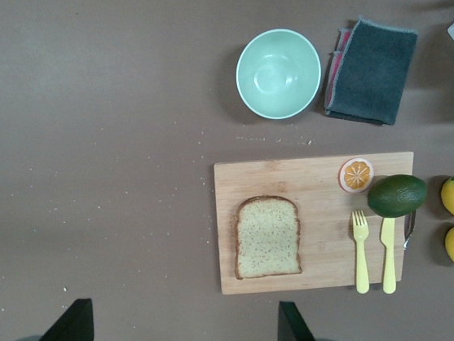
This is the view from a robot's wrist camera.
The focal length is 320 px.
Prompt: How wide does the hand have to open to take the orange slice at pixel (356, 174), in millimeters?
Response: 56 mm

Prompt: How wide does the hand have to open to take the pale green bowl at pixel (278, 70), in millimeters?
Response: 119 mm

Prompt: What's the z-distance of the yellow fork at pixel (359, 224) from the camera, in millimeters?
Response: 532 mm

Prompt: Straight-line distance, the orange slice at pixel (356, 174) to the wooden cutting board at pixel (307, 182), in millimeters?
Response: 80 mm

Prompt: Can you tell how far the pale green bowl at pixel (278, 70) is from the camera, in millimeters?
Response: 479 mm

